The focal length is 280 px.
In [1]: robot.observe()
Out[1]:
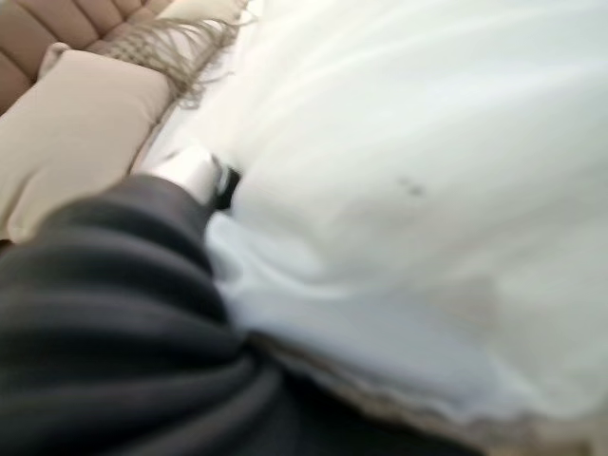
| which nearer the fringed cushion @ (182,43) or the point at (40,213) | The point at (40,213) |
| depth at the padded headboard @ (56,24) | 907 millimetres |
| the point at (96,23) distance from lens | 1038 millimetres |
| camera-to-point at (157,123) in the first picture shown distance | 779 millimetres |
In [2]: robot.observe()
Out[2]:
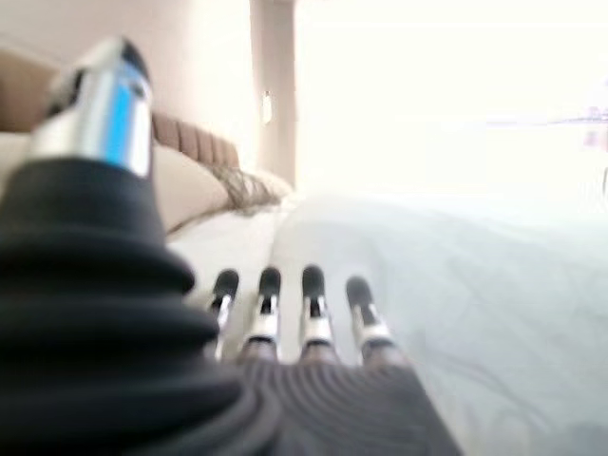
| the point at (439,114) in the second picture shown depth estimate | 2257 millimetres |
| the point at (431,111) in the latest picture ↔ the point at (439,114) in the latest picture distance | 62 millimetres |
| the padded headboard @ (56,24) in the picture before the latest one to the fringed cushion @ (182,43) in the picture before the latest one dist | 430 millimetres |
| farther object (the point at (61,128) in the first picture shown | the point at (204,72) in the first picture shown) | The point at (204,72) in the first picture shown |
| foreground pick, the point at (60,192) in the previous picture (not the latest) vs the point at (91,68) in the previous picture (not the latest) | The point at (60,192) in the previous picture (not the latest) |
